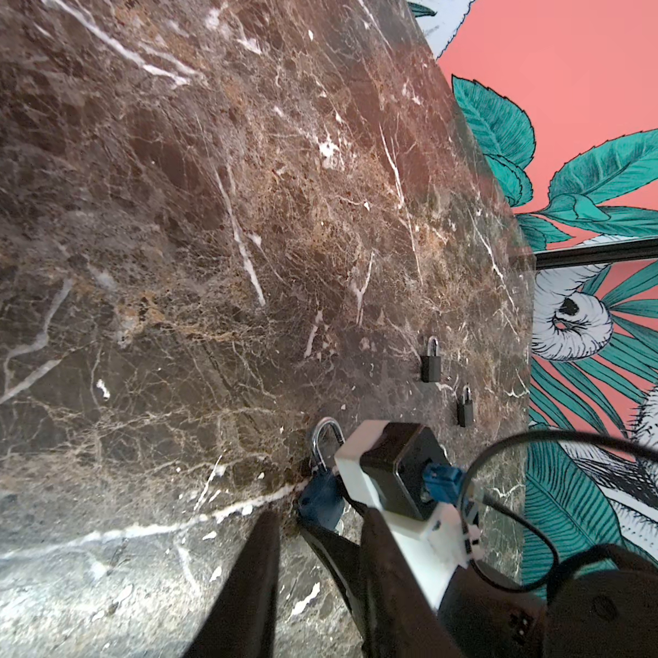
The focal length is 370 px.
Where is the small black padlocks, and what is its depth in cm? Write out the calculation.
Position in the image: (431, 364)
Endpoints: (430, 336), (430, 382)
Size in pixels = 382 − 336 = 46 px
True size ≈ 5.0 cm
Distance = focal length × true size ÷ size in pixels = 370 × 5.0 ÷ 46 = 40.2 cm
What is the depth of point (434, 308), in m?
0.453
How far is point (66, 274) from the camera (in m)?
0.170
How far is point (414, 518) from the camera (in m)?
0.195
